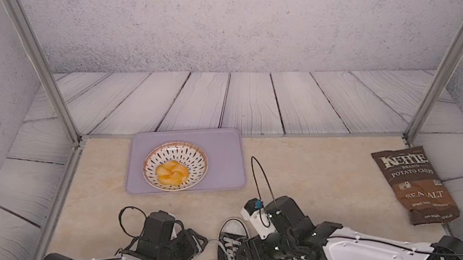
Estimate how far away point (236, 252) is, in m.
0.846
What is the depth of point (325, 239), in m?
0.643
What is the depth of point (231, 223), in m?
0.967
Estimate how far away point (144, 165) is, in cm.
110.9
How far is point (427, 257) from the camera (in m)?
0.493
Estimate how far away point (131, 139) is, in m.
1.221
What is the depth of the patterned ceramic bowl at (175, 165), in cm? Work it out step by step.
Actual span ≈ 18.7 cm
Edges: (155, 185), (195, 145)
Apparent span = √((195 - 155)² + (185 - 145)²) = 57 px
Focal length ≈ 350 px
Depth = focal length × actual span / apparent span = 350 × 18.7 / 57 = 114.8 cm
